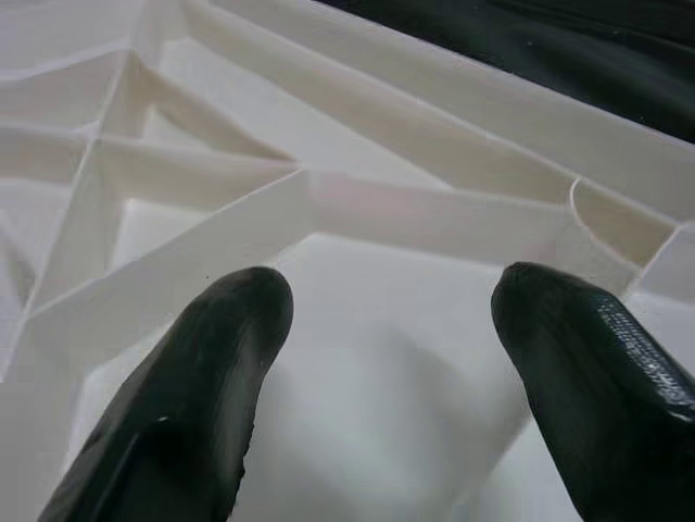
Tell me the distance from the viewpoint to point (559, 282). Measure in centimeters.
About 8.1 centimeters

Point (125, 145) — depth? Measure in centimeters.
About 20.0 centimeters

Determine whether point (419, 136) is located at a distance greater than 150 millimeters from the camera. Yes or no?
Yes

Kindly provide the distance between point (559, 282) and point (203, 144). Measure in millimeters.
About 188 millimeters

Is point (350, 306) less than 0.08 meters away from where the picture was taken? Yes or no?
No

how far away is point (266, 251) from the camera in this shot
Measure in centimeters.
About 17.6 centimeters

